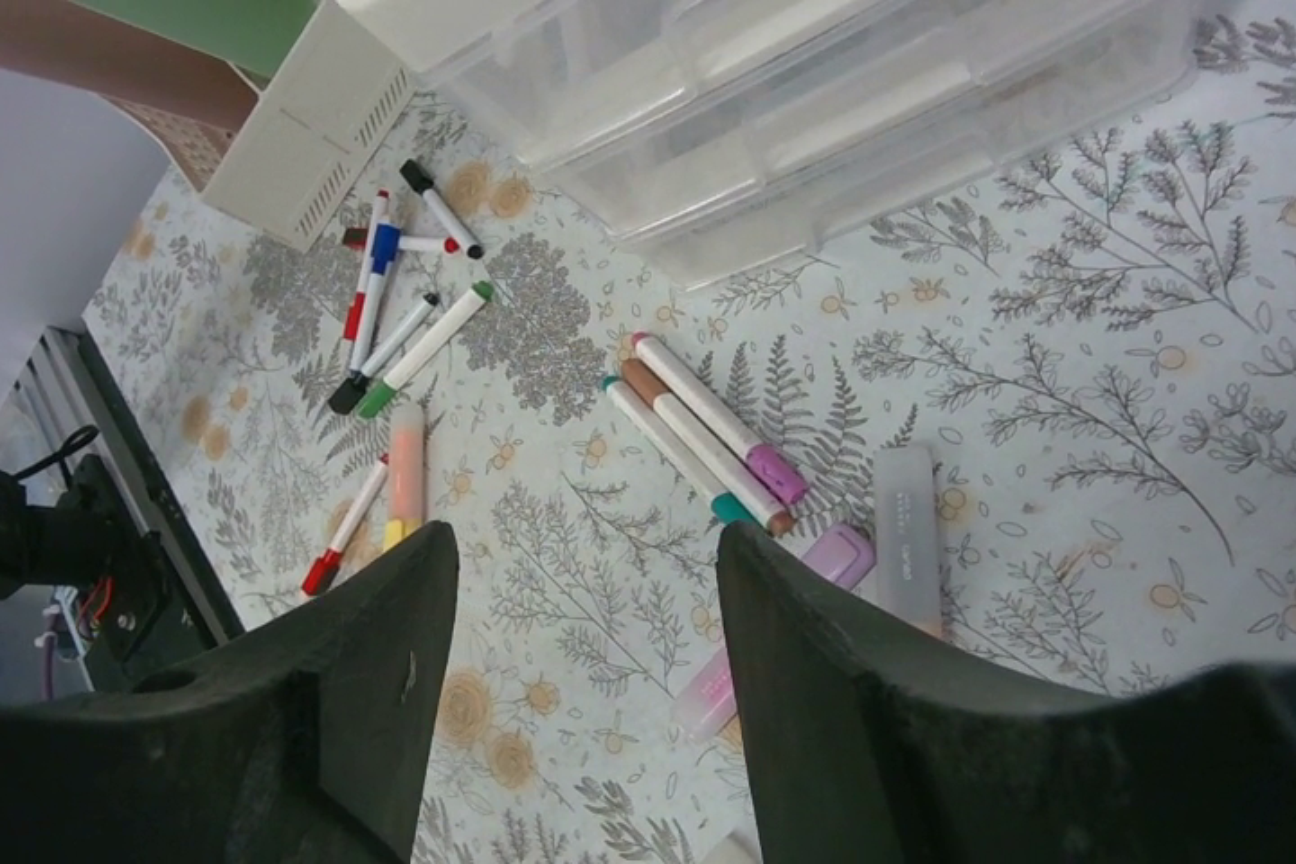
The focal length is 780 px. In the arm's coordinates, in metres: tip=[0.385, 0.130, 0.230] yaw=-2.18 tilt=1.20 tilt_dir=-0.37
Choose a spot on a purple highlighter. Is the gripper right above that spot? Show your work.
Purple highlighter: pixel (839, 557)
Going straight down, the gripper lands at: (863, 599)
Gap right in the picture ≈ -0.006 m
Gap up in the picture ≈ 0.017 m
Picture right, in the arm's axes = (cos(yaw), sin(yaw)) = (cos(-2.18), sin(-2.18)) = (-0.572, -0.820)
Picture up, in the arm's axes = (-sin(yaw), cos(yaw)) = (0.820, -0.572)
Move = gap right * picture right + gap up * picture up = -0.006 * (-0.572, -0.820) + 0.017 * (0.820, -0.572) = (0.017, -0.005) m
New position = tip + move = (0.385, 0.130) + (0.017, -0.005) = (0.402, 0.125) m
Distance to move = sqrt(0.017^2 + (-0.005)^2) = 0.018 m
Lined up (within 0.02 m)? 0.018 < 0.02, so yes
